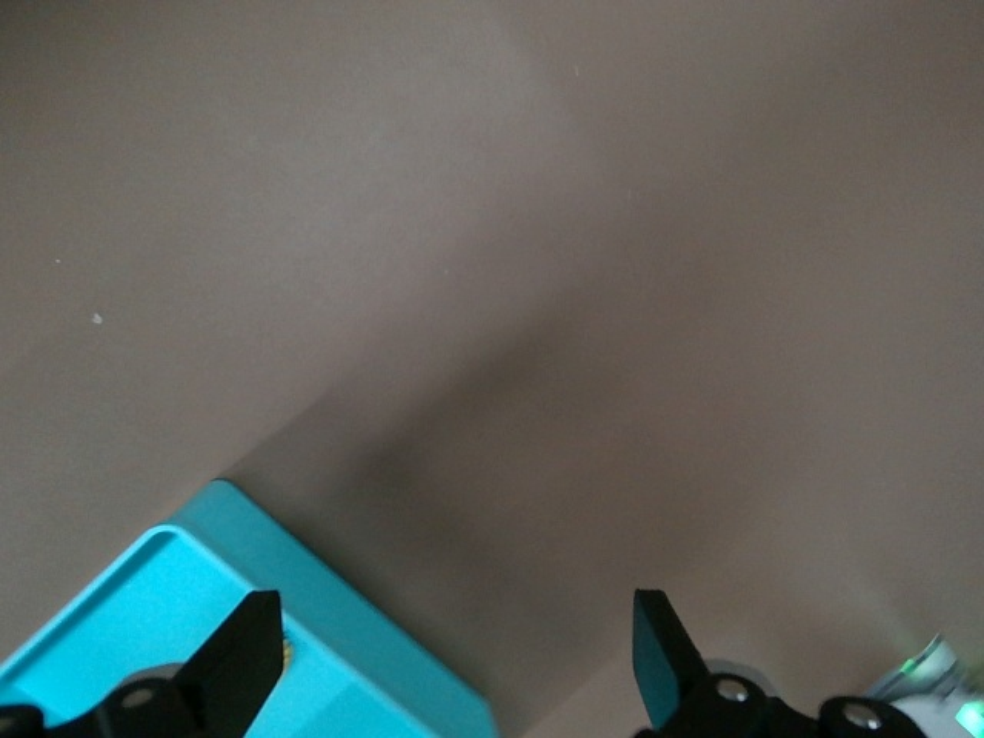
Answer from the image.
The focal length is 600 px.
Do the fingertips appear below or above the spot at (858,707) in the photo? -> The fingertips appear above the spot at (858,707) in the photo.
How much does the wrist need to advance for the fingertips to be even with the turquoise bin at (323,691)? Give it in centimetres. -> 29.3 cm ahead.
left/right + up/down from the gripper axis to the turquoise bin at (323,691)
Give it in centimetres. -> You'd move 12.9 cm to the left and 21.8 cm down.
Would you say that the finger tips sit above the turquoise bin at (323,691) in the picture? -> Yes.
